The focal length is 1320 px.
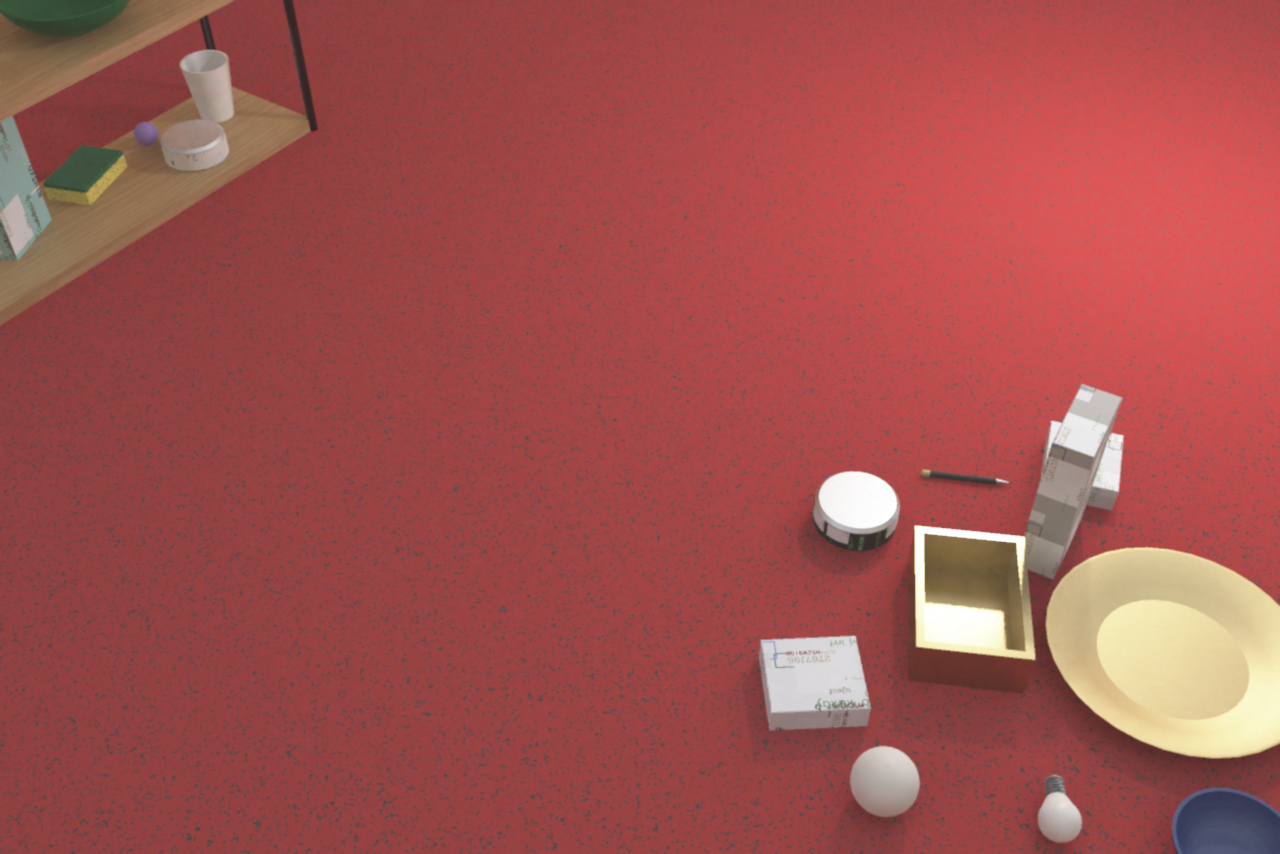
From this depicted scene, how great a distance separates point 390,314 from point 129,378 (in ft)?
1.00

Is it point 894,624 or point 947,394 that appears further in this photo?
point 947,394

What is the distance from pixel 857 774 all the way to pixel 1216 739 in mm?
326

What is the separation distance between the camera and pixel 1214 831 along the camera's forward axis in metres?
1.09

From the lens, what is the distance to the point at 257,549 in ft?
4.35

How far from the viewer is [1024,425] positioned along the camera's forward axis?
145.1cm

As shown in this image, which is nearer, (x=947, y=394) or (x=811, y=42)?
(x=947, y=394)

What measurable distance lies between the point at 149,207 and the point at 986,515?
113.0cm

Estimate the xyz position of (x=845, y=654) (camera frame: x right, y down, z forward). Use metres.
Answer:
(0.186, 0.206, 1.196)

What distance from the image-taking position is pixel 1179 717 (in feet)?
3.85

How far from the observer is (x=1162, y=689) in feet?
3.92

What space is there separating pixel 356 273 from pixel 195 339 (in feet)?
0.70

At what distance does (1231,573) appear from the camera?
4.167 feet

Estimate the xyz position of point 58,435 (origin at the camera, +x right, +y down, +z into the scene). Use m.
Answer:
(-0.636, 0.009, 1.445)

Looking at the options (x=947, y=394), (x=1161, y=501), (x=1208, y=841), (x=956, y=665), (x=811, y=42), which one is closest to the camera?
(x=1208, y=841)

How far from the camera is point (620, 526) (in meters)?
1.35

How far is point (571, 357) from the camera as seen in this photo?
153.6cm
